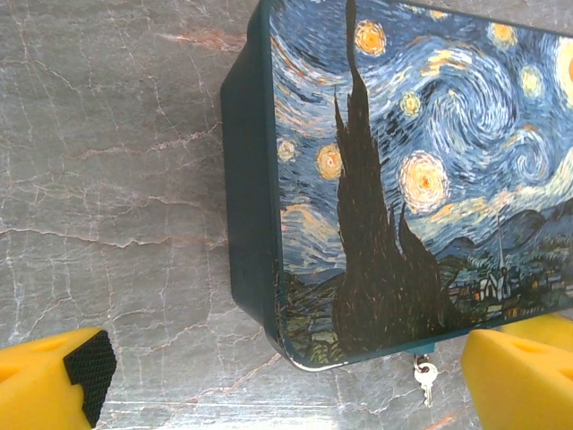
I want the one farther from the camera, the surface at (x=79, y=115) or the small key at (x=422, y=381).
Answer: It would be the small key at (x=422, y=381).
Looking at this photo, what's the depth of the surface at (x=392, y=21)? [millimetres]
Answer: Approximately 126 millimetres.
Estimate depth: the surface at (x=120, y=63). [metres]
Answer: Somewhere near 0.162 metres.
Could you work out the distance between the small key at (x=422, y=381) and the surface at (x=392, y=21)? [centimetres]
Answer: 20.7 centimetres or so.
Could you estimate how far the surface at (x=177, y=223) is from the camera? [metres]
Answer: I'd estimate 0.170 metres.
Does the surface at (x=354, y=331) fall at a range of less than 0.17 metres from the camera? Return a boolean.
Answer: true
